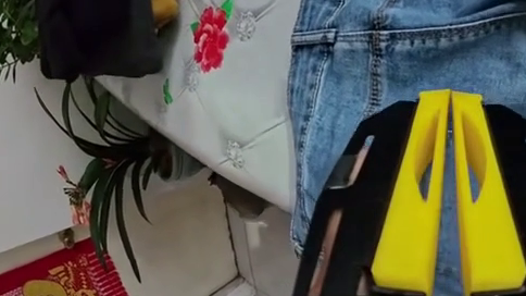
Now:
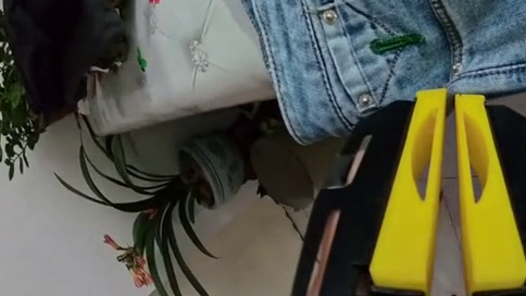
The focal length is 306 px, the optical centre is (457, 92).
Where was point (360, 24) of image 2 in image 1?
out of view
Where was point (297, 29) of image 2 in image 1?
hidden
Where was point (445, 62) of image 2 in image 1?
out of view
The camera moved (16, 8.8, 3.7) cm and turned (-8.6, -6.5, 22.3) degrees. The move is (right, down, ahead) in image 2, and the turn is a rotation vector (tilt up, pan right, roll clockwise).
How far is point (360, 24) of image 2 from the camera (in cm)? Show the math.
Match in image 1: out of view, so can't triangulate
Estimated depth ≈ 16.5 cm
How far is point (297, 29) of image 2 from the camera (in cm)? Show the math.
Match in image 1: hidden, so can't triangulate
Estimated depth ≈ 15.9 cm
